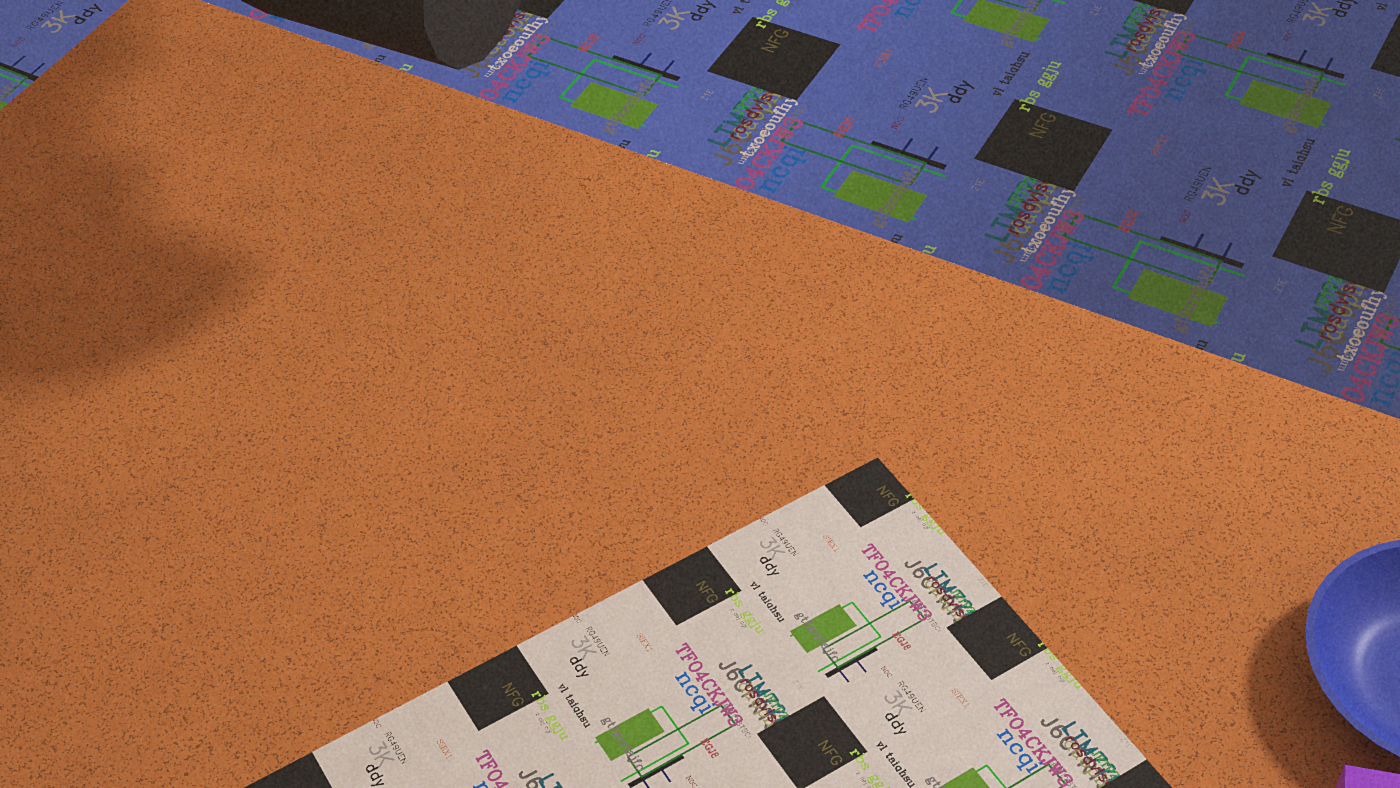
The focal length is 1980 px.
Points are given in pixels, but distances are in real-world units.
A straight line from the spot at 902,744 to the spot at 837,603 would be 0.065 m long.
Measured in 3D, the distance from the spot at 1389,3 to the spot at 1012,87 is 0.433 m.
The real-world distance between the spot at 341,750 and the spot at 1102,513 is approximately 0.301 m.
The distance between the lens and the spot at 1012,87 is 2.077 m.
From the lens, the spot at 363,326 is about 0.850 m away.
